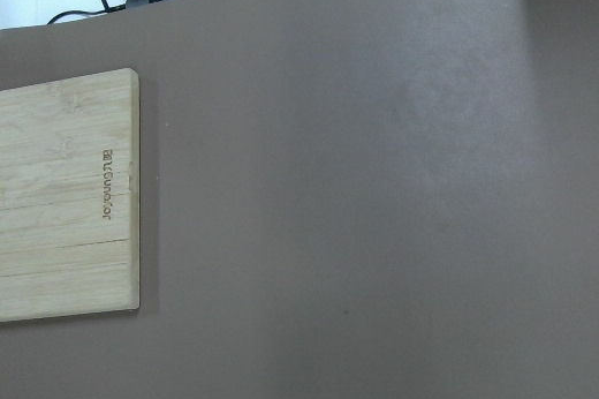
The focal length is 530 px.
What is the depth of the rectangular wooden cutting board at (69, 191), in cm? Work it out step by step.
Real size ≈ 24.0 cm
Opposite edges: (69, 78), (69, 314)
Size in pixels = 314 − 78 = 236 px
Distance = focal length × real size ÷ size in pixels = 530 × 24.0 ÷ 236 = 53.9 cm
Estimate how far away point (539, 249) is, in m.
0.453
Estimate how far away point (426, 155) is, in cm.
48.3
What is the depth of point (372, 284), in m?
0.473
